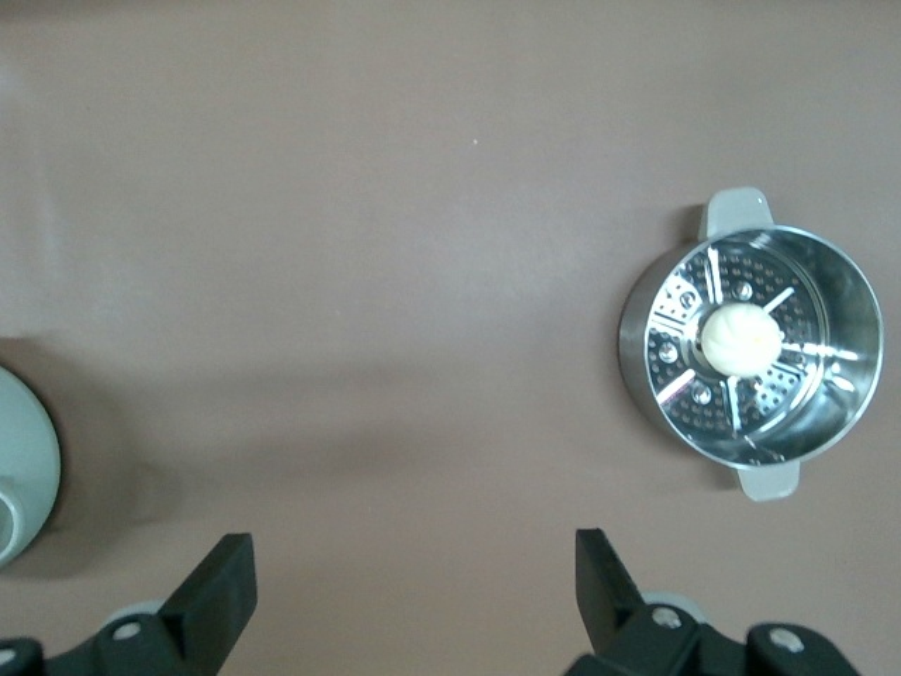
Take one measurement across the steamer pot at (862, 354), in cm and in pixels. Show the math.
Physical size: about 25.4 cm
Opposite edges: (655, 262), (855, 422)
Size in the image = sqrt((855 - 655)^2 + (422 - 262)^2) = 256 px
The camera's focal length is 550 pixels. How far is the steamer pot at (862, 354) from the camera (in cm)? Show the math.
Depth = focal length * physical size / size in the image = 550 * 25.4 / 256 = 54.6 cm
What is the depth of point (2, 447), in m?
0.505
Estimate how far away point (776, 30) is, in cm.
57.4
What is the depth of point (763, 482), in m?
0.545
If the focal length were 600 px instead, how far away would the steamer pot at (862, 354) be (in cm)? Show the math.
Depth = focal length * physical size / size in the image = 600 * 25.4 / 256 = 59.5 cm
